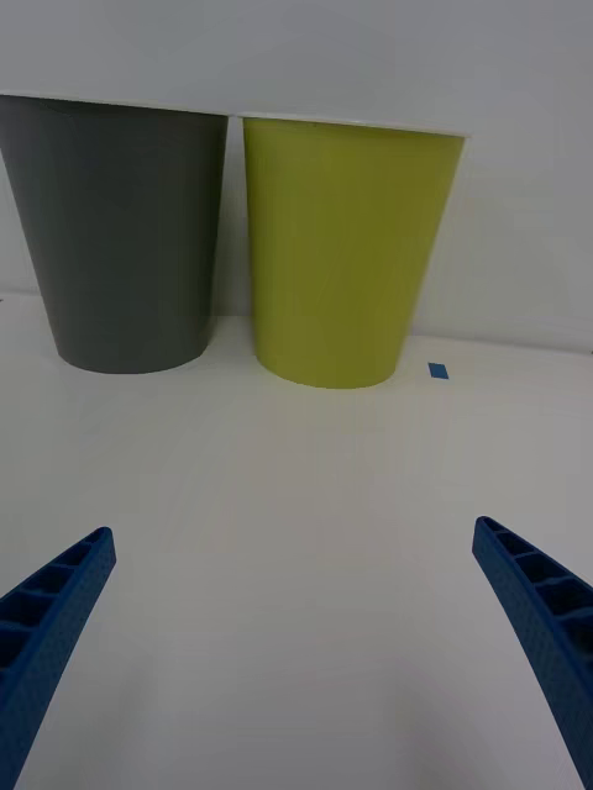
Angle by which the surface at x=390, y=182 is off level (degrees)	81
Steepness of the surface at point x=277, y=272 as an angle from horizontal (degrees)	84
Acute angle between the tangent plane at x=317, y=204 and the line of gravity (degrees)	8
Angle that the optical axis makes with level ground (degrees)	29
